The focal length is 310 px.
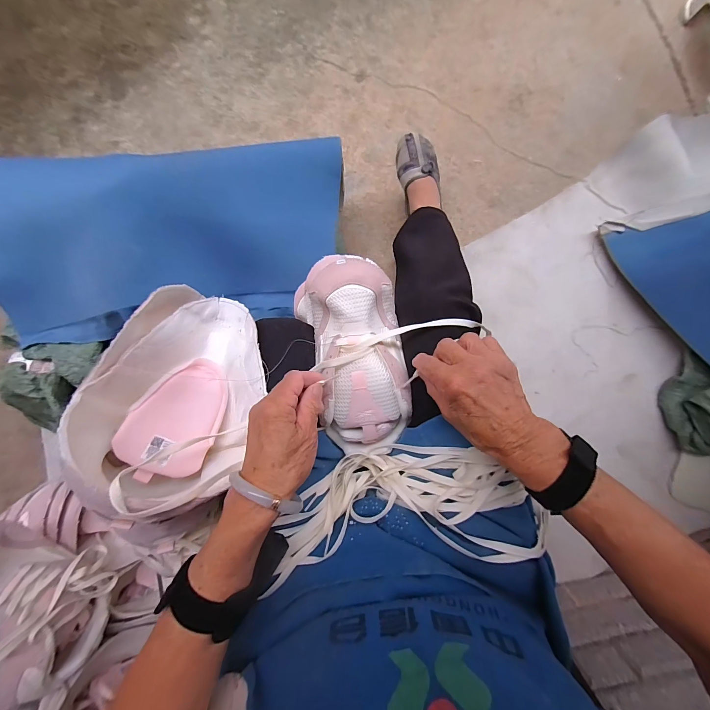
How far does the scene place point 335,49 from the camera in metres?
0.80

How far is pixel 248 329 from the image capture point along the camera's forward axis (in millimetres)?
354

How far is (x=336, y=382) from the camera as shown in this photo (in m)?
0.34

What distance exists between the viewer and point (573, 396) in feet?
2.21

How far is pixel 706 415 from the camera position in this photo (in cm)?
61.3

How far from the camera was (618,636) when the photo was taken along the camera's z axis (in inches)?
20.95

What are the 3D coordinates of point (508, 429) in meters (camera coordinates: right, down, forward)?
(0.130, 0.064, 0.262)

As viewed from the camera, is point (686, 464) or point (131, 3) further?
point (131, 3)

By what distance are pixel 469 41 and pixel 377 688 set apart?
119.1 cm

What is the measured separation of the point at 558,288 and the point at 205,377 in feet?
2.46

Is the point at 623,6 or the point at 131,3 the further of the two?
the point at 131,3

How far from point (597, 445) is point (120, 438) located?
86.5cm

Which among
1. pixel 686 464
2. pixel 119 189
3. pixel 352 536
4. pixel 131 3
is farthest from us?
pixel 131 3

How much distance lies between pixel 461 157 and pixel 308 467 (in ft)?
2.64

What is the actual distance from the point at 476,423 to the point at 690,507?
0.76 meters

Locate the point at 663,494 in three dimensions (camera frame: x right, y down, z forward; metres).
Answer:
(0.674, 0.305, 0.673)

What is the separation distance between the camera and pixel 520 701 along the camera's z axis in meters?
0.19

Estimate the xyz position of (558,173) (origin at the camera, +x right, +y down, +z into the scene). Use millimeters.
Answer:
(486, -434, 735)

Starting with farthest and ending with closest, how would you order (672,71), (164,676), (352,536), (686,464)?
1. (672,71)
2. (686,464)
3. (352,536)
4. (164,676)

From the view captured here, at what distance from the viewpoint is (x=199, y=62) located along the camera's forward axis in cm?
84.0

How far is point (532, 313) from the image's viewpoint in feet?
2.30

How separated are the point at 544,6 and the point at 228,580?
52.13 inches

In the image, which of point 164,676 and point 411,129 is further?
point 411,129
